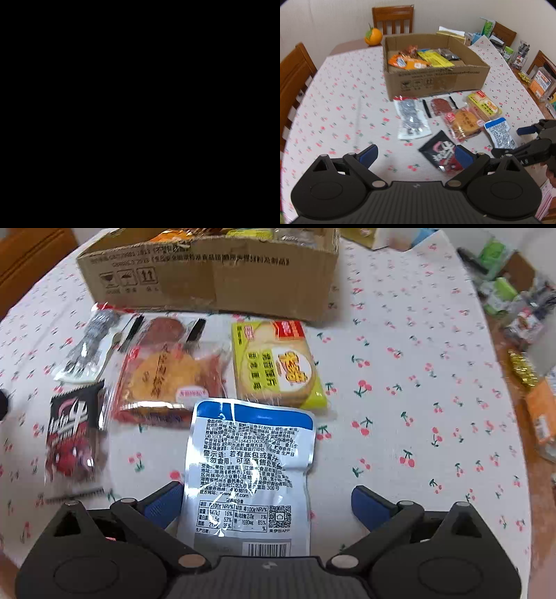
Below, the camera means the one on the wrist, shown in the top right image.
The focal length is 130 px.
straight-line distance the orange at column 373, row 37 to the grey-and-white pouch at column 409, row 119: 16.5 in.
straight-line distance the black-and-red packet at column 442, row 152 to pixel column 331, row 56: 22.4 in.
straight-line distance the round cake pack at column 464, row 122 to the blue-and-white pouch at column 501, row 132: 3.5 in.
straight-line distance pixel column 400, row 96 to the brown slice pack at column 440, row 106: 3.4 in.
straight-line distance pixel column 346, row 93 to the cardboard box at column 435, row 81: 8.8 in.
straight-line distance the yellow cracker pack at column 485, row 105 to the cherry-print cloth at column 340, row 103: 13.4 in.
